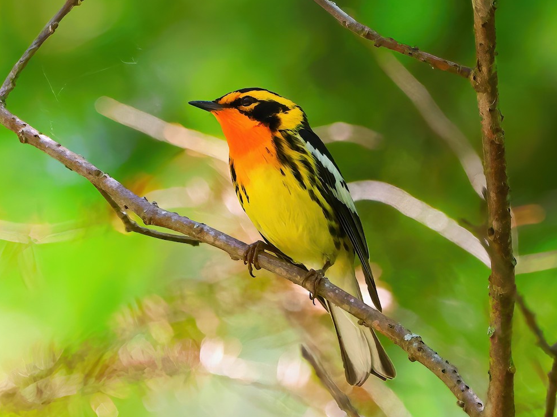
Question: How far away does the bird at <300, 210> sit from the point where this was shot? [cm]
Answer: Around 30.0 centimeters.

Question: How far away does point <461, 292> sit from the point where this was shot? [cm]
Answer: Around 36.1 centimeters.

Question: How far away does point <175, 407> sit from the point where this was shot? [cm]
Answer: Around 35.8 centimeters.

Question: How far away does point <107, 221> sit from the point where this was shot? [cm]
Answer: Around 37.2 centimeters.

